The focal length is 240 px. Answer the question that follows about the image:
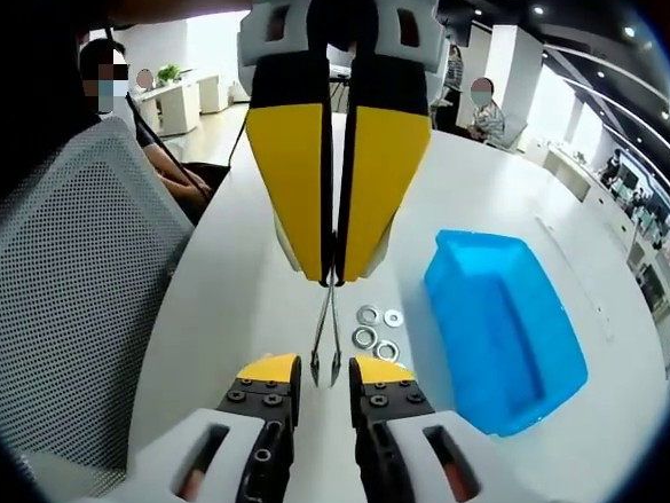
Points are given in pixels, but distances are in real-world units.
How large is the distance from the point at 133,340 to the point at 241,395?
16.7 cm

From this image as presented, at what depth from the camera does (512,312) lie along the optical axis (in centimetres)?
19.5

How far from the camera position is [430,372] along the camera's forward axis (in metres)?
0.155

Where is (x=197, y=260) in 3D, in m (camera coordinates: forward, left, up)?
(0.205, 0.131, -0.009)

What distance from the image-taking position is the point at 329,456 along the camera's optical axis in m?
0.109

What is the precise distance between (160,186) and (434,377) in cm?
29.9

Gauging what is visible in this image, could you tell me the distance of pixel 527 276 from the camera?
0.190 meters

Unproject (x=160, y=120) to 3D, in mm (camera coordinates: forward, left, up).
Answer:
(2409, 2469, 1860)

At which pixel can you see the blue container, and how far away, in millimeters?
(498,313), 195 millimeters

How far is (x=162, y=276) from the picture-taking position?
0.195 meters

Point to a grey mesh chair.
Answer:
(53, 266)

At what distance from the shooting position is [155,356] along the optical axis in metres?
0.132

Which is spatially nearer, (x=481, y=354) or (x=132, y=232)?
(x=481, y=354)

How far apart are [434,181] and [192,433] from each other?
42.8 cm

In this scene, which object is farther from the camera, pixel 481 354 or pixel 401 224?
pixel 401 224

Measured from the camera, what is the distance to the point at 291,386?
0.079 m

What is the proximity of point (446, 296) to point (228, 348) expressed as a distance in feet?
0.554

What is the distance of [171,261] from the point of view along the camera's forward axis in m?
0.209

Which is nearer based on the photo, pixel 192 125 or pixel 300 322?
pixel 300 322
